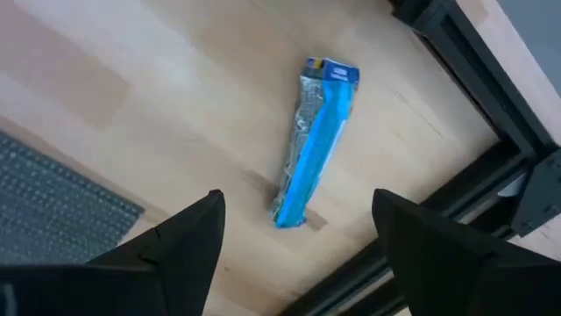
Input: The blue bar at [317, 140] sits on which side of the fingers, left or right? Answer in JSON.
Output: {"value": "right"}
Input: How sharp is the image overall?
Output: Somewhat soft and low-resolution
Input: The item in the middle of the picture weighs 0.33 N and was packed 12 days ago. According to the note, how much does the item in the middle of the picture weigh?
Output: It weighs 0.33 N.
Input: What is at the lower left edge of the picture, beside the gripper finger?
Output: A dark grey, mesh-textured flat piece
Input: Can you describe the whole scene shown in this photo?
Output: A shiny blue and silver wrapper-like item lies on a light wood-look surface. A dark grey, mesh-textured piece is at the left, and a black frame runs down the right side. Two black gripper fingers reach in from the bottom edge.
Input: How much does the wrist need to advance for the fingertips to be even with the blue bar at [317, 140]? Report lengths in centimeters. Answer in JSON.
Output: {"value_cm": 7.6}
